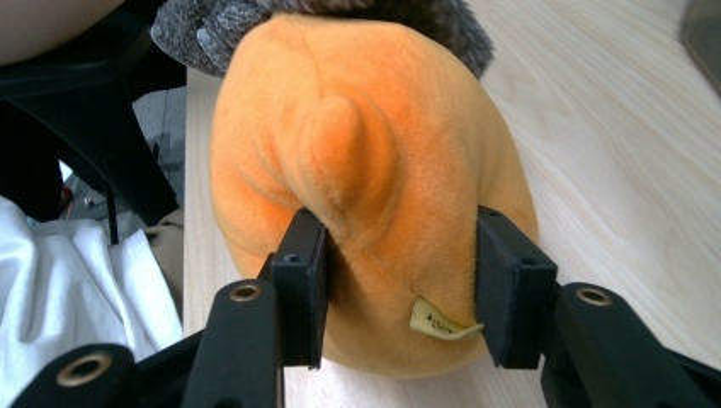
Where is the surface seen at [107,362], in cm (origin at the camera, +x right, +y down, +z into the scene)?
(-3.7, 2.3, 5.4)

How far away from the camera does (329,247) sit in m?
0.089

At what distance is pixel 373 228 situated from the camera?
3.38 inches

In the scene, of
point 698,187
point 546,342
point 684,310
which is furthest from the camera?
point 698,187

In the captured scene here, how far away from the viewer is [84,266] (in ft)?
1.000

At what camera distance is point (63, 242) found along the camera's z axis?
1.051ft

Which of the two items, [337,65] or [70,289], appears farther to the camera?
[70,289]

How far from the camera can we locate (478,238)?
8.9cm

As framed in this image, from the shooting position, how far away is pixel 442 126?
0.088 metres

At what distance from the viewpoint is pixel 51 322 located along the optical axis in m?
0.249

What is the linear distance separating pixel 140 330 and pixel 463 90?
293 mm

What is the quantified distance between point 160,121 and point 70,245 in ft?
4.479

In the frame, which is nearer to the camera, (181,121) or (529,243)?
(529,243)

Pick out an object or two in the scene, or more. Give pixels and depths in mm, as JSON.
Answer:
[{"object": "small yellow tag", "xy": [437, 323], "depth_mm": 89}]

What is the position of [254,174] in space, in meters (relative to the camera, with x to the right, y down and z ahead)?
(-0.028, -0.008, 0.096)

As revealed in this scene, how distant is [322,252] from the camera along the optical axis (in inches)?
3.19

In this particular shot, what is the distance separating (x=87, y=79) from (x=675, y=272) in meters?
0.421

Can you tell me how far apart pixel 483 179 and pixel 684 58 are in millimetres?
239
